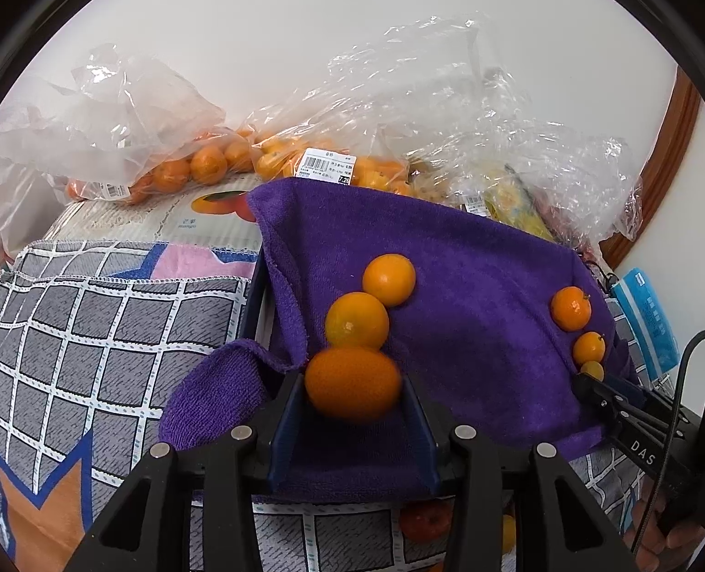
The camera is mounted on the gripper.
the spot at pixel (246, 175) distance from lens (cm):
27.7
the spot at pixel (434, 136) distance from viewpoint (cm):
26.8
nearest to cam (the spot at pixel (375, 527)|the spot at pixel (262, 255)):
spot at pixel (375, 527)
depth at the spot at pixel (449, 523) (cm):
8.6
